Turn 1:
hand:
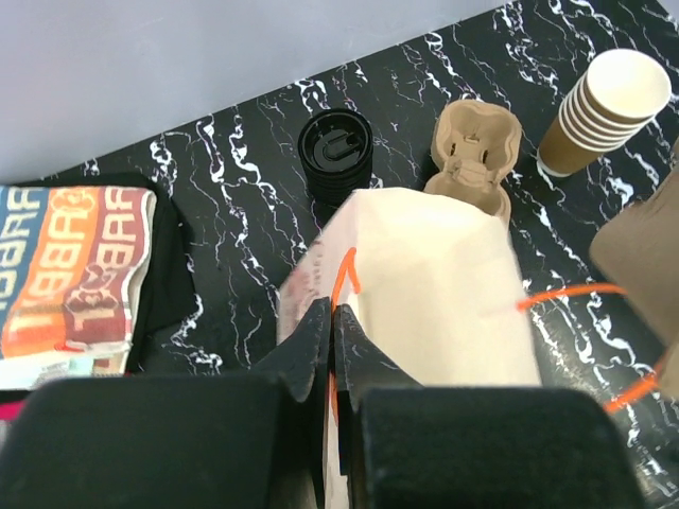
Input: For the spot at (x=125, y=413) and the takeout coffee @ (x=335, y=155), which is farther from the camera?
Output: the takeout coffee @ (x=335, y=155)
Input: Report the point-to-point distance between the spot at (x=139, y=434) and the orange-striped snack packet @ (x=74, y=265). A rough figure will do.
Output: 55 cm
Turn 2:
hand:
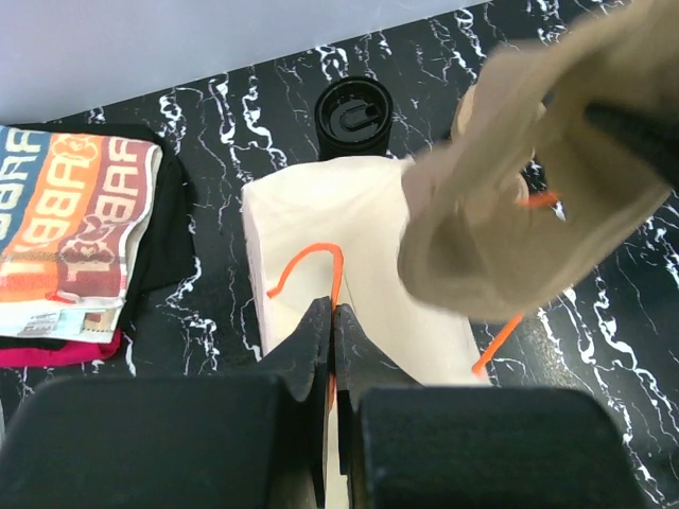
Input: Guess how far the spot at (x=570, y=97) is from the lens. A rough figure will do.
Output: 14 cm
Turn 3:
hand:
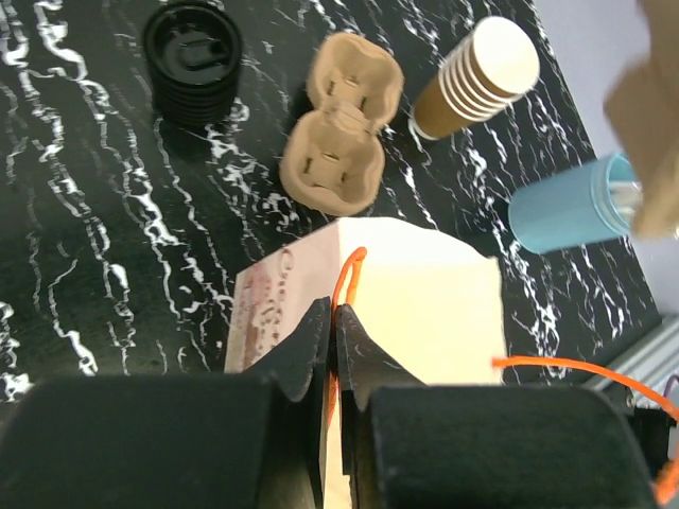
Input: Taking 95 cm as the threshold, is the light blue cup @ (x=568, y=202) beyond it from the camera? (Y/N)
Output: N
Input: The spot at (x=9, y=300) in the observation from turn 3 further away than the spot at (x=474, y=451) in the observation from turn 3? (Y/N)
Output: Y
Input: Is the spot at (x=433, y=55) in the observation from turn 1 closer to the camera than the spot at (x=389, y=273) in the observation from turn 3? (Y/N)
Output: N
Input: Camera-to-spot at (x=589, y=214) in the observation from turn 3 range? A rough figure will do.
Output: 51 cm
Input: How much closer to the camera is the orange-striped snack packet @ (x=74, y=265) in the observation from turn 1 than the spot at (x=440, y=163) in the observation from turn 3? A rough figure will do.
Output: 9 cm
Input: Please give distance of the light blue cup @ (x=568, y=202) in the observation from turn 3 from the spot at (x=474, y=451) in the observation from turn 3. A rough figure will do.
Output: 58 cm
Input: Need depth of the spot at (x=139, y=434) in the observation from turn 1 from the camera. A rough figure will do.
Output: 3 cm
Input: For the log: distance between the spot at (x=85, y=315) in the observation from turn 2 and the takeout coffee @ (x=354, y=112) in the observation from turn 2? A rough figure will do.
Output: 38 cm
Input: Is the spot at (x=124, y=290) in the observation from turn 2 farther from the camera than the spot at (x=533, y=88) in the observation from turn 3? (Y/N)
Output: N
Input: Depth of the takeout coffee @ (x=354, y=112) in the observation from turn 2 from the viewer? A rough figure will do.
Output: 48 cm
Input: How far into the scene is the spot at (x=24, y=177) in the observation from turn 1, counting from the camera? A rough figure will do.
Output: 56 cm
